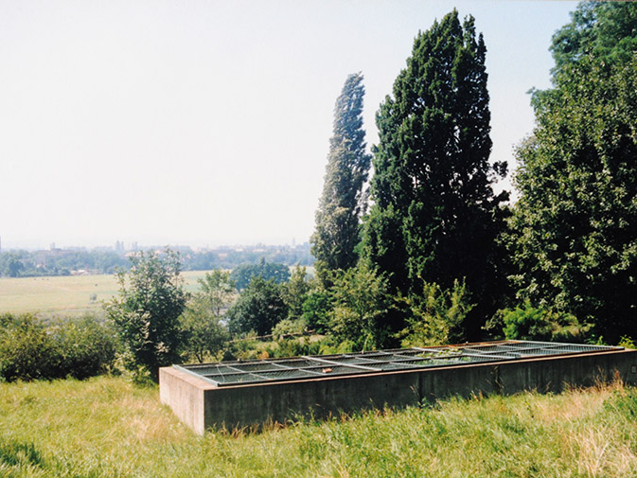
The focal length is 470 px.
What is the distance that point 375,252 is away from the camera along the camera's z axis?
25.3 m

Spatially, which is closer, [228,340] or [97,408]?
[97,408]

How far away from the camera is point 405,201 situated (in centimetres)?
2507

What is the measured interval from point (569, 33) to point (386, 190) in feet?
43.6

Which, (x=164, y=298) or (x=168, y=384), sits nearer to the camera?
(x=168, y=384)

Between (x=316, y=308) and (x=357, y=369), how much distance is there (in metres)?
25.3

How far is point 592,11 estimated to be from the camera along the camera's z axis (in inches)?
1015

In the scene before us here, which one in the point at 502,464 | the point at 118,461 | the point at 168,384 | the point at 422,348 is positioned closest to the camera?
the point at 502,464

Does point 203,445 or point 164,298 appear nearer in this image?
point 203,445

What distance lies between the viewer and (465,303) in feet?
69.3

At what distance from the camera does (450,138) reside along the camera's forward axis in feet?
80.5

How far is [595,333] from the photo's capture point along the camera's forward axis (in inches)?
807

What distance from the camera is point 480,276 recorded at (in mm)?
23433

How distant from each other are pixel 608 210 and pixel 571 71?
7.52 m

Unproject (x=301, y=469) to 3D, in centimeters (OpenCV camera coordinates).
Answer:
(-21, 280, 578)

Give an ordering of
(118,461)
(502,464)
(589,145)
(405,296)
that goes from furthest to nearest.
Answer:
(405,296)
(589,145)
(118,461)
(502,464)

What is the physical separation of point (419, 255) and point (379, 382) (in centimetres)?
1451

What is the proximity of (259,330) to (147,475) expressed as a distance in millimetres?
42514

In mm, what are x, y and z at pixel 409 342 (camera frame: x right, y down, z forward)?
(3857, 4380, 20184)

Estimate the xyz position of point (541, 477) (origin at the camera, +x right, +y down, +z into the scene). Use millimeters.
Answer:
(2264, 2418, 4834)

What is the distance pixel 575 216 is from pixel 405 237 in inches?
322

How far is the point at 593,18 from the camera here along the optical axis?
85.0ft

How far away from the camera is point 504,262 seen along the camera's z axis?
75.4ft
